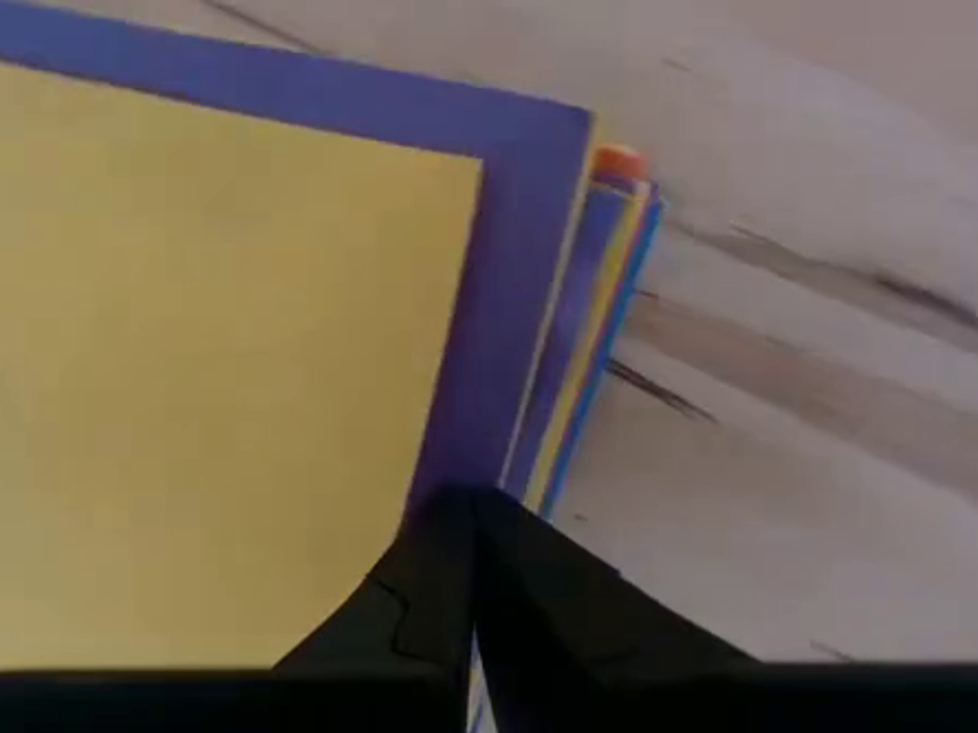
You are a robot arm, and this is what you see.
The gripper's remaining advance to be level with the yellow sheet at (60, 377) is 1.0 centimeters.
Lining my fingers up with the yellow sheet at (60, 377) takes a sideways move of 6.5 centimeters to the left.
